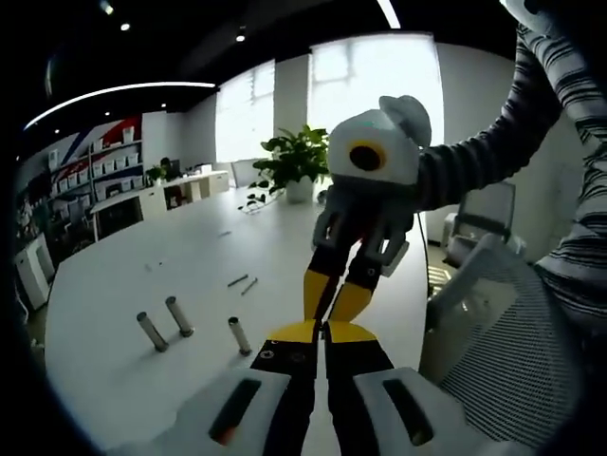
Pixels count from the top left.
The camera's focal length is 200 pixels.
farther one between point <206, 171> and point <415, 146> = Point <206, 171>
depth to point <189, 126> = 402 cm
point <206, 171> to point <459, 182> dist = 394 cm
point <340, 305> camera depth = 13 cm
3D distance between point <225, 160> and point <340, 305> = 435 cm
